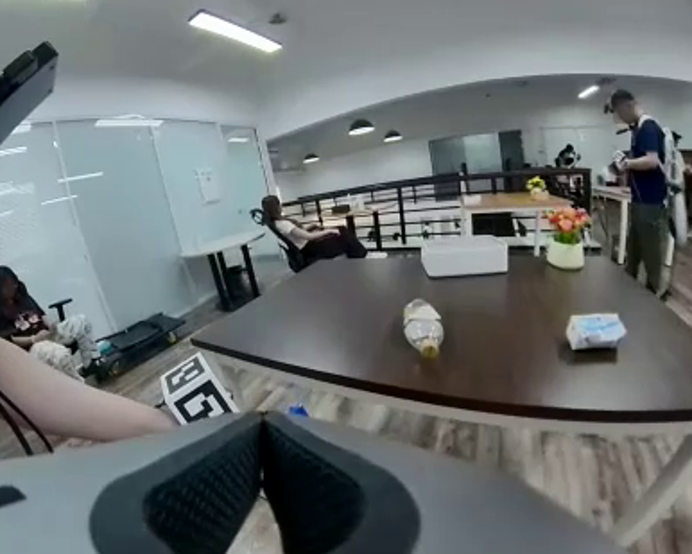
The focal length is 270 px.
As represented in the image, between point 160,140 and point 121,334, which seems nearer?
point 121,334

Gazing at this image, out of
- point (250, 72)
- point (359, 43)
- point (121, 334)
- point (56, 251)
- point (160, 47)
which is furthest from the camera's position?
point (250, 72)

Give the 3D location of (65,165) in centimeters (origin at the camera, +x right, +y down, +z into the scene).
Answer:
(-248.8, -110.4, 153.6)

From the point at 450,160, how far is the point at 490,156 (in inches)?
38.45

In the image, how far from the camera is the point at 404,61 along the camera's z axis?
323.8 centimetres

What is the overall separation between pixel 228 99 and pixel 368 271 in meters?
4.053

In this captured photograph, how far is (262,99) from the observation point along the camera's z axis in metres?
3.950

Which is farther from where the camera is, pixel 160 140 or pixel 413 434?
pixel 160 140

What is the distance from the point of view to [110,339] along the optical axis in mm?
1877

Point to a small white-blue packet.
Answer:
(594, 330)

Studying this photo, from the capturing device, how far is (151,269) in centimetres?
245.9

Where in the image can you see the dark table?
(526, 357)

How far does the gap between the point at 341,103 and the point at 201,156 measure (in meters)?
2.177

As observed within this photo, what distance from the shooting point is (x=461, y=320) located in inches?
25.02

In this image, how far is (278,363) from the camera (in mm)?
534

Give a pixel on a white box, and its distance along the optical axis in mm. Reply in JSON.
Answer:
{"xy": [465, 259], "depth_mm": 891}

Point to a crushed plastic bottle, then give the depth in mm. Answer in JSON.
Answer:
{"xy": [422, 327], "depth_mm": 536}

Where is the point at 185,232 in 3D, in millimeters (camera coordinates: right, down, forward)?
(-1917, -572, 2886)

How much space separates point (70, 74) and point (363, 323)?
3.500 m

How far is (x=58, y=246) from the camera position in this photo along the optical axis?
1530 millimetres

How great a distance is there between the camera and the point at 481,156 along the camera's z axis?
21.507 feet
